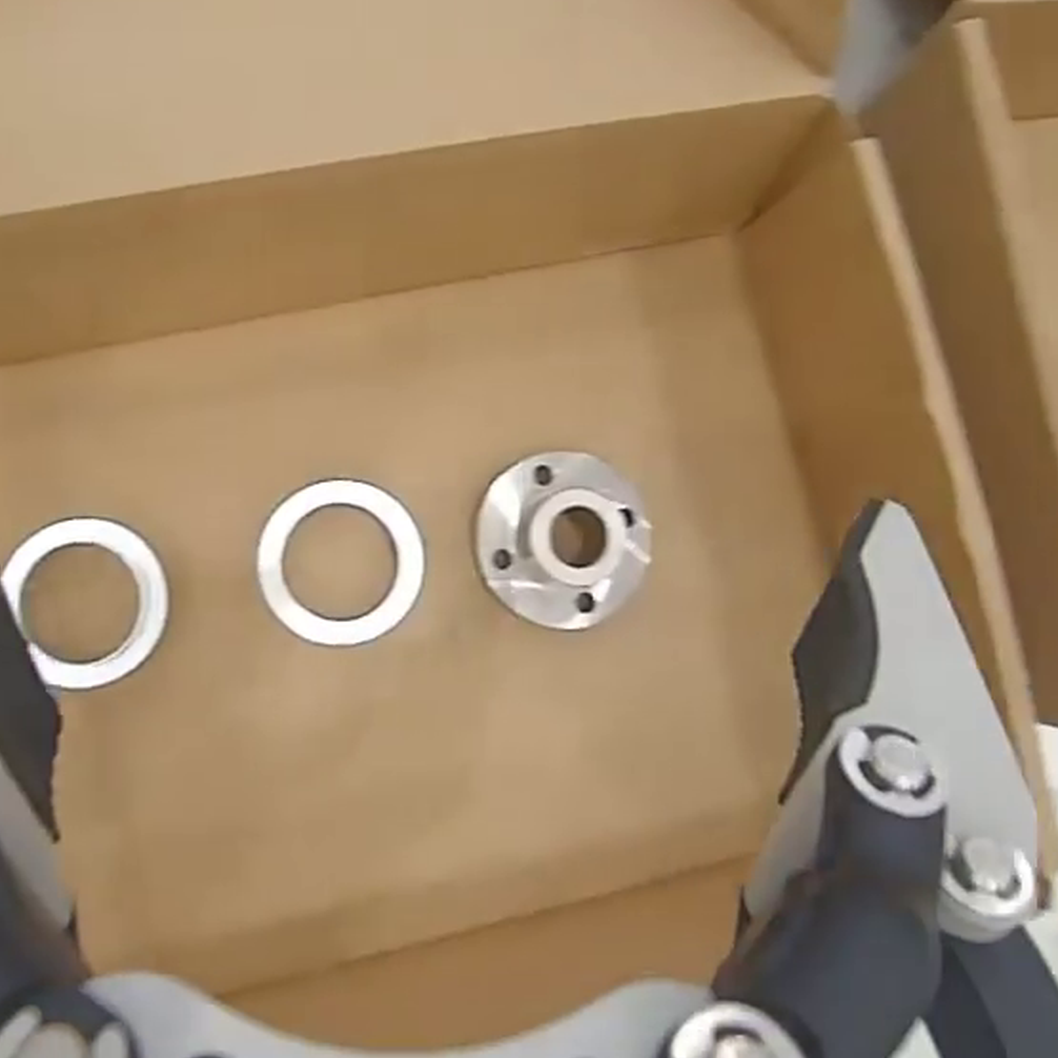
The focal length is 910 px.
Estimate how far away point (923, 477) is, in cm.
24.9
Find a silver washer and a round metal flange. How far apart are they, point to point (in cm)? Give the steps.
Silver washer: pixel (355, 494), depth ≈ 27.6 cm
Round metal flange: pixel (567, 536), depth ≈ 28.5 cm
Offset across the image ≈ 6.7 cm
Depth offset = 28.5 - 27.6 = 0.9 cm
Distance = √(offset across the image² + depth offset²) = √(6.7² + 0.9²) = 6.8 cm
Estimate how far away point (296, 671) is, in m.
0.28
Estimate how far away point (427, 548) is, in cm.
28.8
